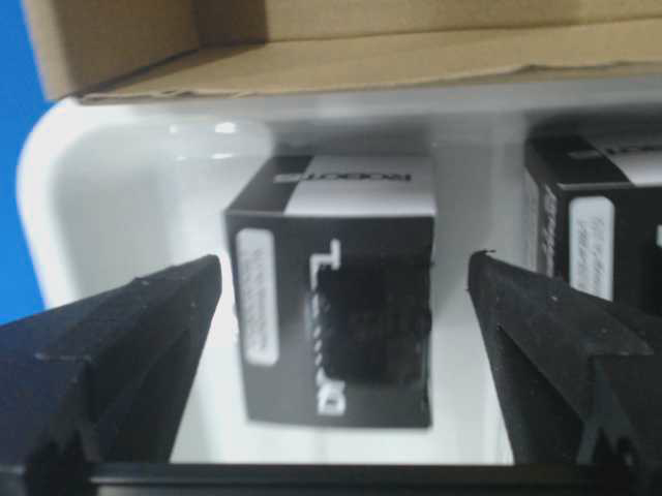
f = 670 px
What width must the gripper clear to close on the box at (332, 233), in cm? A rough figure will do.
4

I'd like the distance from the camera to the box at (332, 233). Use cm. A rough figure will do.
14

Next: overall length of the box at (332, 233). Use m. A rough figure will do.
0.07

